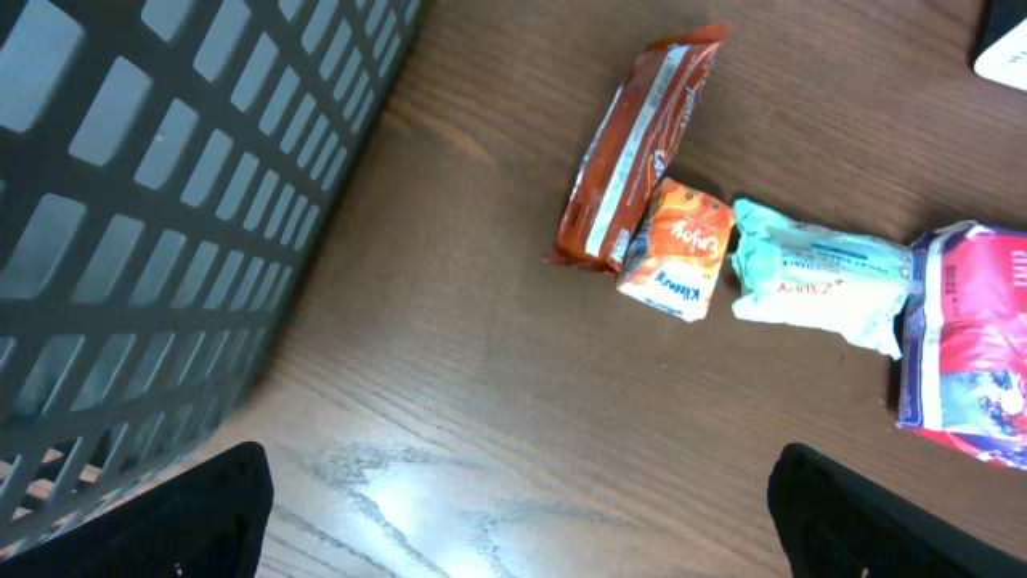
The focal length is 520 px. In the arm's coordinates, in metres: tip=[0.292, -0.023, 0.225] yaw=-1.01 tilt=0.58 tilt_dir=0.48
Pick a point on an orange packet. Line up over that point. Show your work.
Orange packet: at (679, 243)
Where the gripper would land: (496, 387)
Error right in the picture ~ 0.105 m
Error up in the picture ~ 0.086 m
Picture right, in the arm's axes = (cos(yaw), sin(yaw)) = (cos(-1.01), sin(-1.01)) = (0.532, -0.847)
Picture up, in the arm's axes = (-sin(yaw), cos(yaw)) = (0.847, 0.532)
Move = error right * picture right + error up * picture up = 0.105 * (0.532, -0.847) + 0.086 * (0.847, 0.532) = (0.129, -0.043) m
New position = tip + move = (0.292, -0.023) + (0.129, -0.043) = (0.421, -0.066) m
Distance to move = sqrt(0.129**2 + (-0.043)**2) = 0.136 m
Lined up to begin with (within 0.02 m)? 0.136 >= 0.02, so no
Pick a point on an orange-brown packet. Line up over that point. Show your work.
Orange-brown packet: at (633, 146)
Where the gripper would land: (496, 387)
Error right in the picture ~ 0.079 m
Error up in the picture ~ 0.145 m
Picture right, in the arm's axes = (cos(yaw), sin(yaw)) = (cos(-1.01), sin(-1.01)) = (0.532, -0.847)
Picture up, in the arm's axes = (-sin(yaw), cos(yaw)) = (0.847, 0.532)
Move = error right * picture right + error up * picture up = 0.079 * (0.532, -0.847) + 0.145 * (0.847, 0.532) = (0.165, 0.010) m
New position = tip + move = (0.292, -0.023) + (0.165, 0.010) = (0.457, -0.013) m
Distance to move = sqrt(0.165**2 + 0.010**2) = 0.165 m
Lined up to begin with (within 0.02 m)? 0.165 >= 0.02, so no
